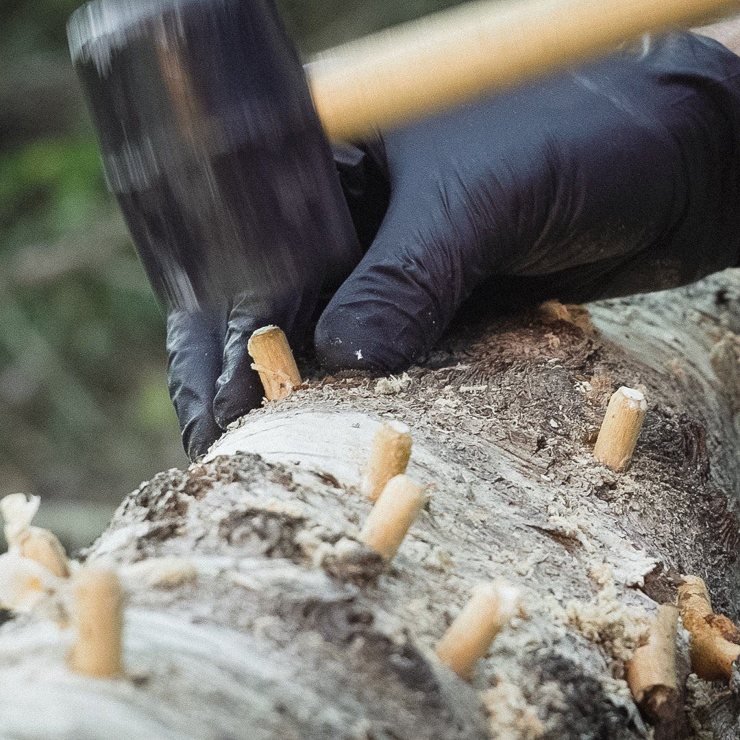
- Tell me how far into the scene the wooden dowel plug located at (656,667) sits, measured from the camera. Give it in centimetres. A rough figure will do. Reply in plain English.
- Its depth is about 25 cm.
- depth of the pale wood dowel located at (98,623)
Give it in centimetres. A rough figure will do. Reply in plain English.
- Roughly 20 cm from the viewpoint.
- Less than 70 cm from the camera: is that where the point at (103,20) is?
- yep
